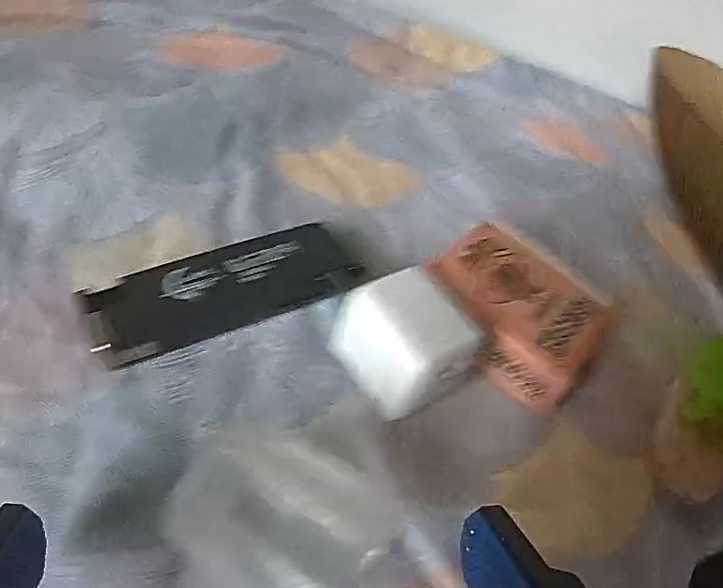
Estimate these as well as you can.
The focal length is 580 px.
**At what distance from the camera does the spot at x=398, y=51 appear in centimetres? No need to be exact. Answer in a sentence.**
I'd say 29cm.

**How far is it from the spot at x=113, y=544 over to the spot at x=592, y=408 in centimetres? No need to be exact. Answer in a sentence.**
That's roughly 15cm.

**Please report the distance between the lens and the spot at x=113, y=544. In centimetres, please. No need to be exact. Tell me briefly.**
Somewhere near 11cm.

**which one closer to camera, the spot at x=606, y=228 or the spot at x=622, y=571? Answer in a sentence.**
The spot at x=622, y=571 is closest.

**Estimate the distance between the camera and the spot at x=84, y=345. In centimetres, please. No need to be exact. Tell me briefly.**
Roughly 14cm from the viewpoint.

